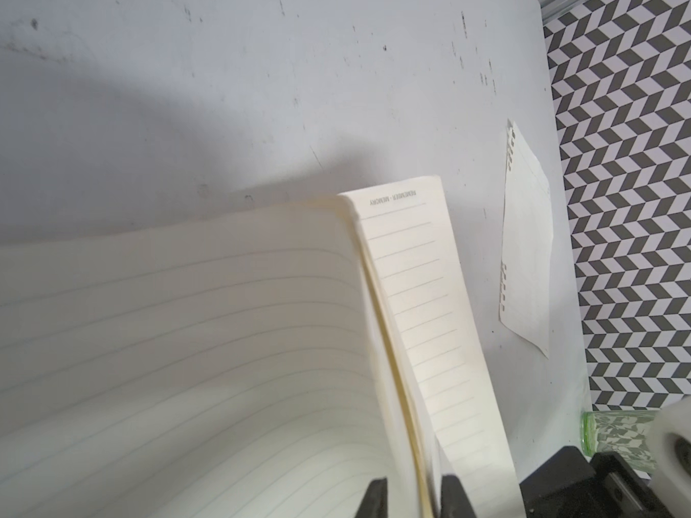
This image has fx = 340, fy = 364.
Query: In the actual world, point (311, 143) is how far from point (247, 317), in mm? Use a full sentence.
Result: The Euclidean distance from point (311, 143) to point (247, 317) measures 77 mm.
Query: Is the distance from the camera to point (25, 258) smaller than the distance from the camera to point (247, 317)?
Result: yes
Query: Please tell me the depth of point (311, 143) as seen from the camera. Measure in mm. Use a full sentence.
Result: In this image, the depth of point (311, 143) is roughly 159 mm.
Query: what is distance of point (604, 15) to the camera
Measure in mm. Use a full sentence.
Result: Point (604, 15) lies at roughly 546 mm from the camera.
